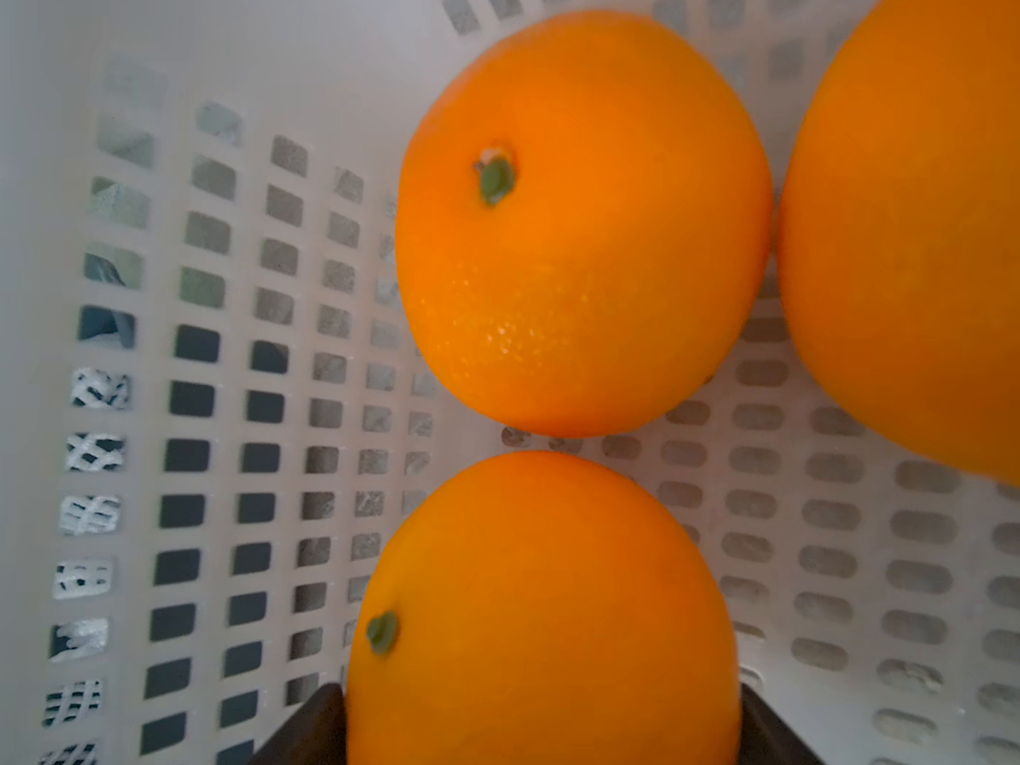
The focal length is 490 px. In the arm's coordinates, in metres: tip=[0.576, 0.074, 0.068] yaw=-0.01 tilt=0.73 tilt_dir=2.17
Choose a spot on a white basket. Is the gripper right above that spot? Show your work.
White basket: pixel (987, 638)
Where the gripper would land: (529, 705)
Gap right in the image ≈ 0.080 m
Gap up in the image ≈ 0.014 m
Image right, in the arm's axes = (cos(yaw), sin(yaw)) = (cos(-0.01), sin(-0.01)) = (1.000, -0.010)
Image up, in the arm's axes = (-sin(yaw), cos(yaw)) = (0.010, 1.000)
Move = gap right * image right + gap up * image up = 0.080 * (1.000, -0.010) + 0.014 * (0.010, 1.000) = (0.080, 0.013) m
New position = tip + move = (0.576, 0.074) + (0.080, 0.013) = (0.656, 0.087) m
Length of the move = sqrt(0.080^2 + 0.013^2) = 0.081 m
Lined up (within 0.02 m)? 0.081 >= 0.02, so no
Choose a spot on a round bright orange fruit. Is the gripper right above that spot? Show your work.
Round bright orange fruit: pixel (1011, 202)
Where the gripper would land: (529, 705)
Gap right in the image ≈ 0.069 m
Gap up in the image ≈ 0.069 m
Image right, in the arm's axes = (cos(yaw), sin(yaw)) = (cos(-0.01), sin(-0.01)) = (1.000, -0.010)
Image up, in the arm's axes = (-sin(yaw), cos(yaw)) = (0.010, 1.000)
Move = gap right * image right + gap up * image up = 0.069 * (1.000, -0.010) + 0.069 * (0.010, 1.000) = (0.070, 0.068) m
New position = tip + move = (0.576, 0.074) + (0.070, 0.068) = (0.646, 0.142) m
Length of the move = sqrt(0.070^2 + 0.068^2) = 0.098 m
Lined up (within 0.02 m)? 0.098 >= 0.02, so no
